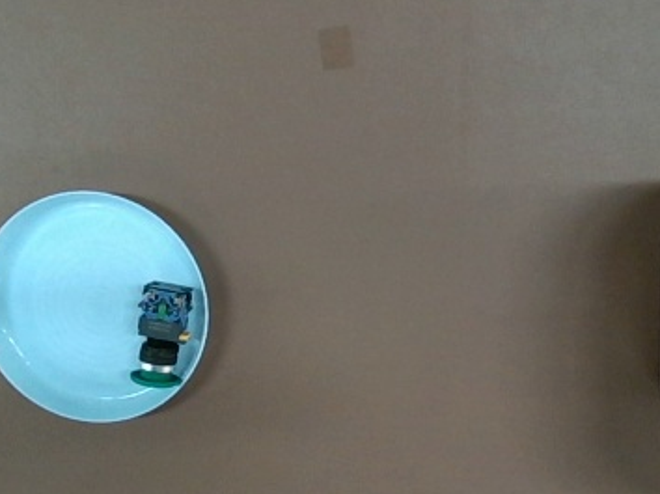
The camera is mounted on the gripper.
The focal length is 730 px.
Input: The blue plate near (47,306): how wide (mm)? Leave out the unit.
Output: 188
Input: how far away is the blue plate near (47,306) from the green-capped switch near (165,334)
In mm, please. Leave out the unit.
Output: 107
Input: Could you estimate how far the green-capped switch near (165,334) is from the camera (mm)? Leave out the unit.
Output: 551
